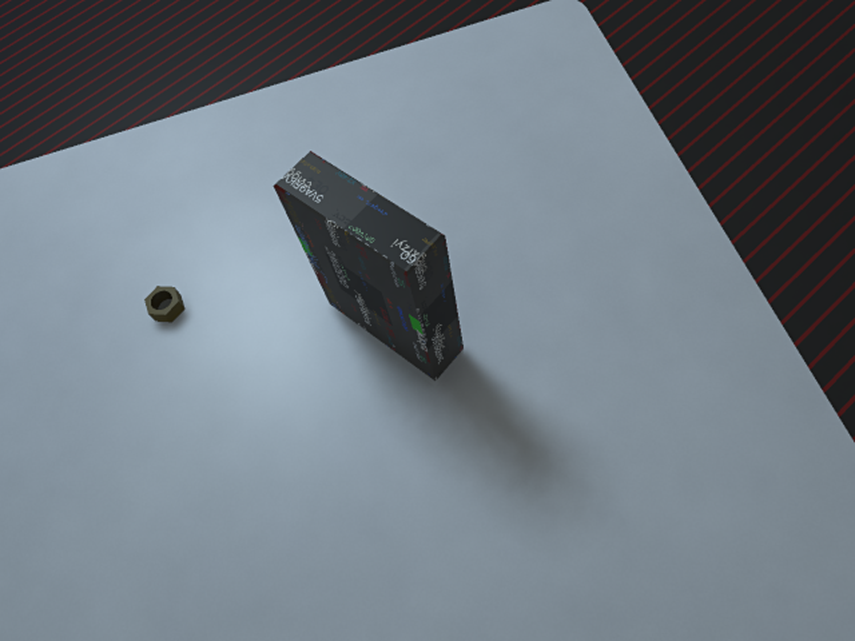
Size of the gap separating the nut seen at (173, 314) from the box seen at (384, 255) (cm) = 6.0
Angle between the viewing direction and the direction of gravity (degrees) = 28
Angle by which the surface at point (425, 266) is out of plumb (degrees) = 1
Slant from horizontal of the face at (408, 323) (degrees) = 90
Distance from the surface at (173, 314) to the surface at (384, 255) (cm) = 12.6
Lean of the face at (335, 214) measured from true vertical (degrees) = 89
